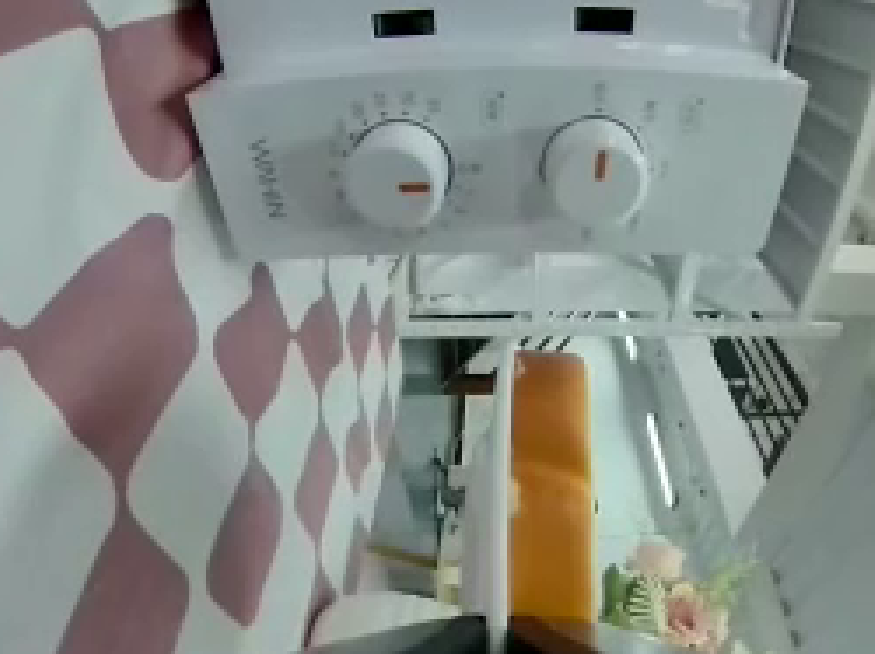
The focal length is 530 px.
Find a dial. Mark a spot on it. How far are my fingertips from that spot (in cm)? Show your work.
Where the fingertips would meet: at (542, 602), depth ~ 11.0 cm
Dial: at (400, 169), depth ~ 17.9 cm
Forward = object depth - fingertip depth = 17.9 - 11.0 = 6.9 cm
Right of the fingertips ~ -4.5 cm
Down from the fingertips ~ -12.1 cm
Straight-line distance = sqrt(forward**2 + right**2 + down**2) = sqrt(6.9**2 + (-4.5)**2 + (-12.1)**2) = 14.6 cm
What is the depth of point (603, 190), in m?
0.18
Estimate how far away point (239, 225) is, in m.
0.21
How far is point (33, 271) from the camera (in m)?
0.12
